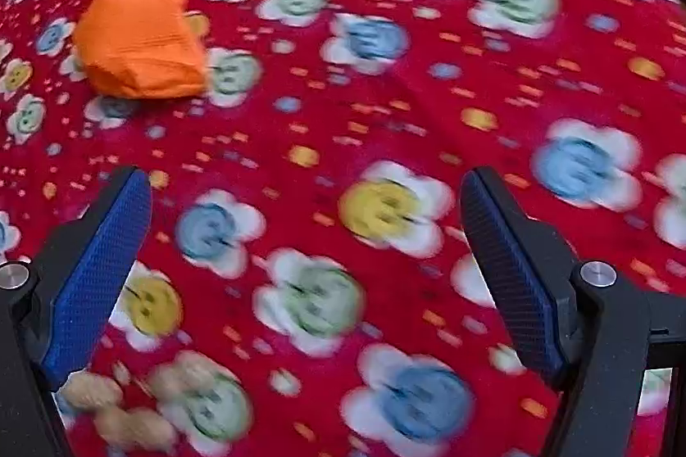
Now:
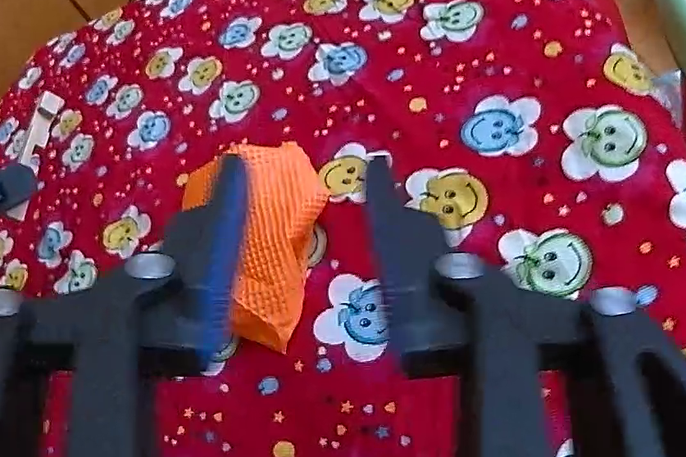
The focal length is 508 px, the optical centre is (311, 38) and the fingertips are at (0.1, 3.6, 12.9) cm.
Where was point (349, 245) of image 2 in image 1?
[393, 307]
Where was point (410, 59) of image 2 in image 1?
[462, 51]
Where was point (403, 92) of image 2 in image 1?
[456, 98]
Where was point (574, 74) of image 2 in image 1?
[667, 105]
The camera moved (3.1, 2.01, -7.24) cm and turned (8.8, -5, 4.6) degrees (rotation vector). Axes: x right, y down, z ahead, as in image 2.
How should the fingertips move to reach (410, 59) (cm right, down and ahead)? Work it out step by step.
Match in image 1: (462, 51)
Lens distortion: small
Without the rotation = (462, 51) rotated by (-8.8, 5, -4.6) degrees = (518, 117)
Parallax in x = 518 - 410 = 108 px
Pixels from centre = 518 - 311 = 207 px
Depth = (focal length * move right - pixels from centre * move ahead) / parallax = (508 * 3.1 - 207 * (-7.24)) / 108 = (1574.8 - (-1498.68)) / 108 = 3073.48 / 108 = 28.5 cm
Right of the camera = (x - centre x) * depth / focal length = (410 - 311) * 28.5 / 508 = 5.6 cm
Down from the camera = (y - centre y) * depth / focal length = (59 - 38) * 28.5 / 508 = 1.2 cm
From the fingertips = (right, down, depth) - fingertips = (5.6, 1.2, 28.5) - (0.1, 3.6, 12.9) = (5.5, -2.4, 15.6) cm
If I closed now, would that point be between the fingertips? no
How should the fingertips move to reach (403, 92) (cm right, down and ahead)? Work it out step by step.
Match in image 1: (456, 98)
Lens distortion: small
Without the rotation = (456, 98) rotated by (-8.8, 5, -4.6) degrees = (518, 168)
Parallax in x = 518 - 403 = 115 px
Pixels from centre = 518 - 311 = 207 px
Depth = (focal length * move right - pixels from centre * move ahead) / parallax = (508 * 3.1 - 207 * (-7.24)) / 115 = (1574.8 - (-1498.68)) / 115 = 3073.48 / 115 = 26.7 cm
Right of the camera = (x - centre x) * depth / focal length = (403 - 311) * 26.7 / 508 = 4.8 cm
Down from the camera = (y - centre y) * depth / focal length = (92 - 38) * 26.7 / 508 = 2.8 cm
From the fingertips = (right, down, depth) - fingertips = (4.8, 2.8, 26.7) - (0.1, 3.6, 12.9) = (4.7, -0.8, 13.8) cm
If I closed now, would that point be between the fingertips? no
